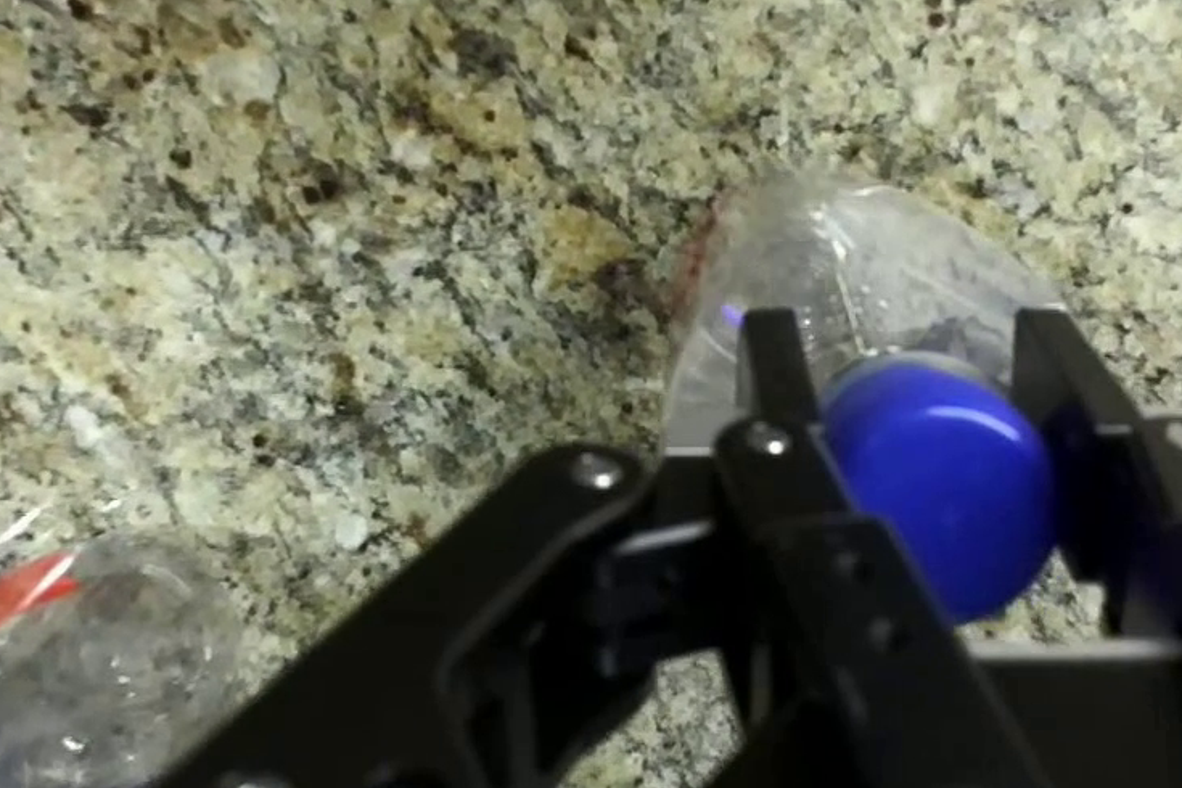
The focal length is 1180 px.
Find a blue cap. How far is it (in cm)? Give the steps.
Pixel: (943, 462)
Opposite edges: (860, 368), (1036, 573)
Size in pixels = √((1036 − 860)² + (573 − 368)²) = 270 px
Physical size ≈ 3.3 cm
Distance from the camera = focal length × physical size ÷ size in pixels = 1180 × 3.3 ÷ 270 = 14.4 cm
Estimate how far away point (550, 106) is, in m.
0.312
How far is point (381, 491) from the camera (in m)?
0.324
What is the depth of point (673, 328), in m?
0.325
